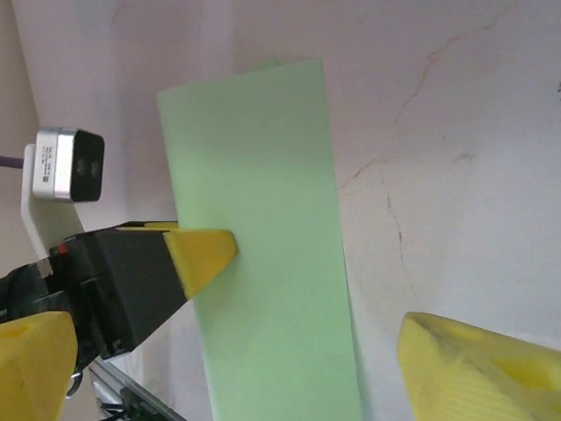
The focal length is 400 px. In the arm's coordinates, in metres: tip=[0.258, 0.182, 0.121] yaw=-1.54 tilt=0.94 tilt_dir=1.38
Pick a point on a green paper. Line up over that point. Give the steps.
Green paper: pixel (248, 136)
Where the gripper would land: (460, 226)
Gap right in the picture ≈ -0.121 m
Gap up in the picture ≈ 0.021 m
Picture right, in the arm's axes = (cos(yaw), sin(yaw)) = (cos(-1.54), sin(-1.54)) = (0.031, -1.000)
Picture up, in the arm's axes = (-sin(yaw), cos(yaw)) = (1.000, 0.031)
Move = gap right * picture right + gap up * picture up = -0.121 * (0.031, -1.000) + 0.021 * (1.000, 0.031) = (0.017, 0.122) m
Goal = tip + move = (0.258, 0.182) + (0.017, 0.122) = (0.275, 0.304) m
Length of the move = sqrt(0.017^2 + 0.122^2) = 0.123 m
Already lined up (within 0.02 m)? 0.123 >= 0.02, so no
